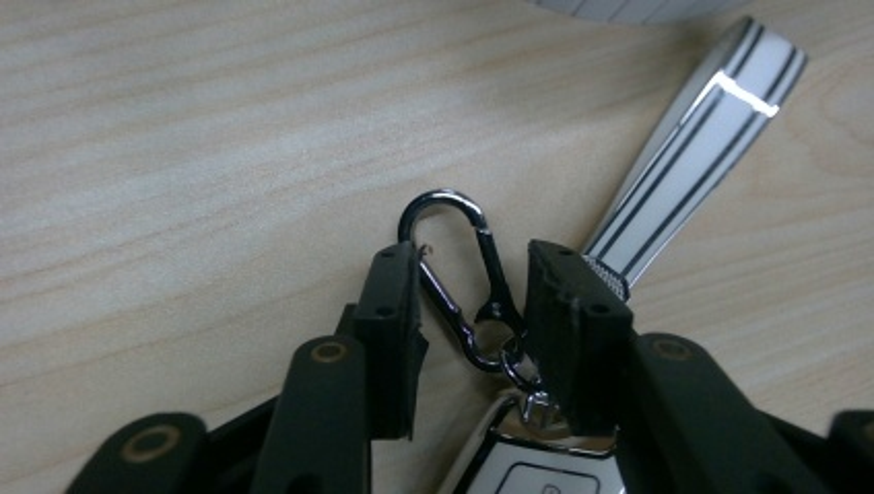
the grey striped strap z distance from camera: 10.3 centimeters
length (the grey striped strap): 6.3 centimeters
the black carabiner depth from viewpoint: 11.2 centimeters
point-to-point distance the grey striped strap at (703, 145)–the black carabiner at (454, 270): 6.5 centimeters
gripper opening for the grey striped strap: 2.0 centimeters
